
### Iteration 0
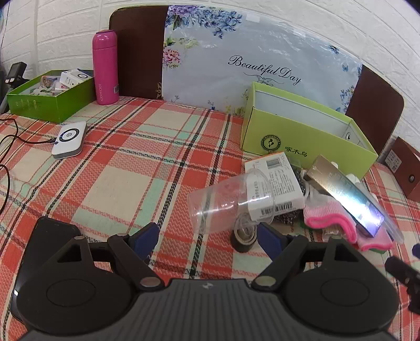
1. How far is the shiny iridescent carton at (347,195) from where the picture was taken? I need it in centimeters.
The camera is 21.3 cm from the shiny iridescent carton at (347,195).
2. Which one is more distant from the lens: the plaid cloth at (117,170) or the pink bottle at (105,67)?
It's the pink bottle.
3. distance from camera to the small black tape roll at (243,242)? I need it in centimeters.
20.3 cm from the camera.
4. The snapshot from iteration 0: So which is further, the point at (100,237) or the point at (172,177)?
The point at (172,177) is deeper.

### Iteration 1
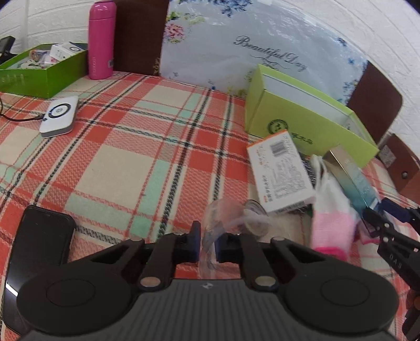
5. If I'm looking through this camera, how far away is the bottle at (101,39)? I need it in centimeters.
About 29.6 cm.

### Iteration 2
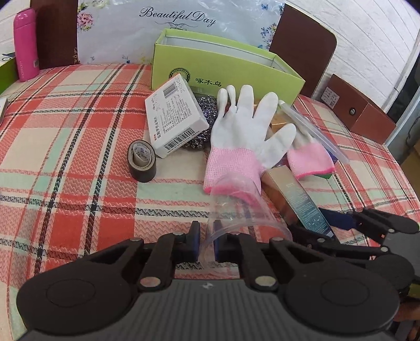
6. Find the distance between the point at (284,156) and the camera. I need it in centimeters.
Around 24.7 cm.
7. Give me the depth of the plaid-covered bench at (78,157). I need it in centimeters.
The plaid-covered bench at (78,157) sits about 18.9 cm away.

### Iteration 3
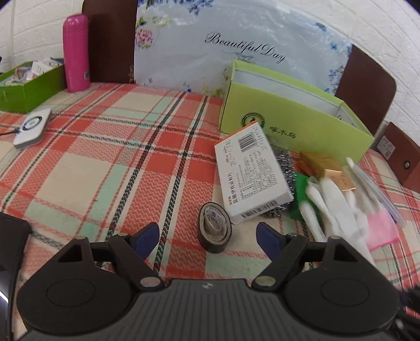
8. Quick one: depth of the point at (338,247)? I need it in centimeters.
7.5 cm.
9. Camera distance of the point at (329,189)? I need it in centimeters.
Close to 18.3 cm.
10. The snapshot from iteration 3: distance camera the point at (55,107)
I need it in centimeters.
Looks like 28.4 cm.
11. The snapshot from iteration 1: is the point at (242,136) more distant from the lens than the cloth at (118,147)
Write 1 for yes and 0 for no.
1
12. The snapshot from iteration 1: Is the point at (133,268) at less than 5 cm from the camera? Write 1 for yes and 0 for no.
0
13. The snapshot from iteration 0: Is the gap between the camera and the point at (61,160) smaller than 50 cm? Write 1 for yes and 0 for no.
1
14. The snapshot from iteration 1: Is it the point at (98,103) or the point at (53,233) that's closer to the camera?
The closer one is the point at (53,233).
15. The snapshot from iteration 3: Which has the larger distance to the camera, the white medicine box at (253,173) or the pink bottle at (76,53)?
The pink bottle sits farther back.
